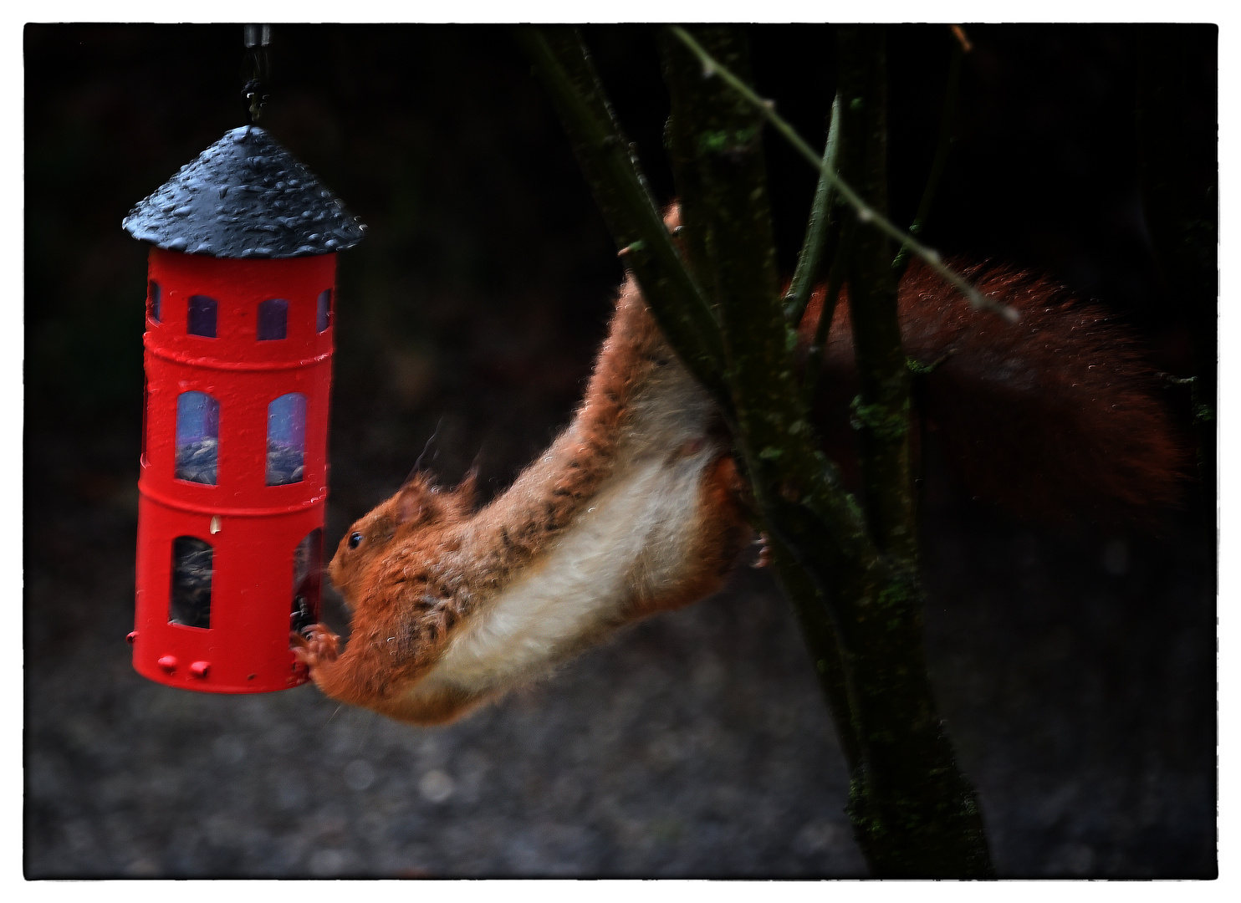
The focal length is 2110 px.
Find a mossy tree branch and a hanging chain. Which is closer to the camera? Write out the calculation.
Mossy tree branch: pixel (799, 475), depth ≈ 84.3 cm
Hanging chain: pixel (256, 67), depth ≈ 97.9 cm
Compare the depths: 84.3 < 97.9
Closer to the camera: mossy tree branch
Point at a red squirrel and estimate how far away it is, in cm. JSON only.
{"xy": [684, 490], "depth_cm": 105.2}
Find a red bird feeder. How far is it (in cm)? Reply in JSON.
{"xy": [232, 413], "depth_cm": 100.5}
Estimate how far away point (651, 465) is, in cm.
105.5
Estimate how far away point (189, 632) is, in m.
1.034
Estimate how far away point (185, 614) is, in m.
1.040
